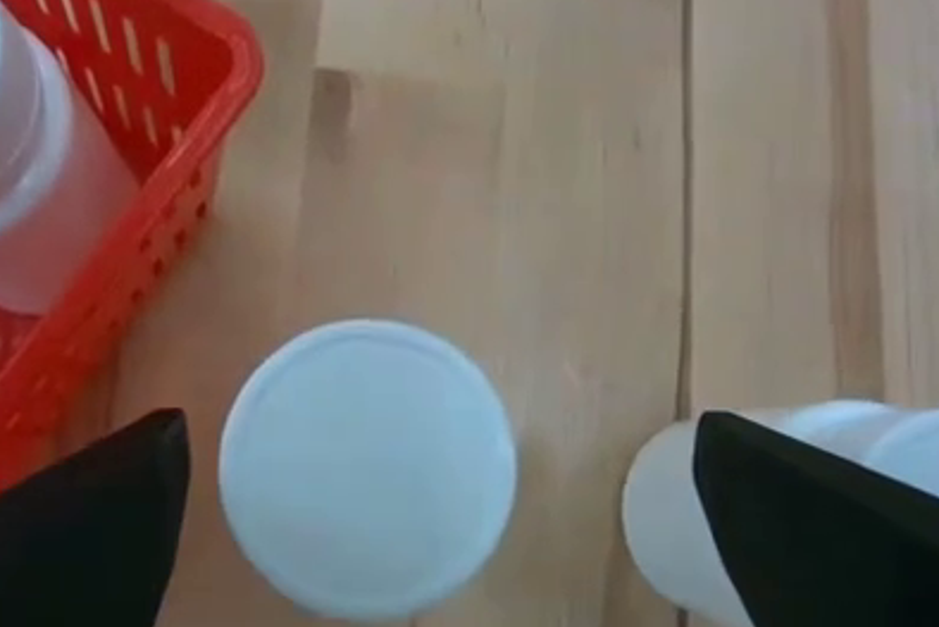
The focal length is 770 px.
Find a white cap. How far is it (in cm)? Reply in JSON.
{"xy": [365, 437], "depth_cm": 9.2}
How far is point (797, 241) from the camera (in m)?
0.174
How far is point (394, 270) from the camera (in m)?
0.168
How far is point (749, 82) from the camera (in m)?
0.181
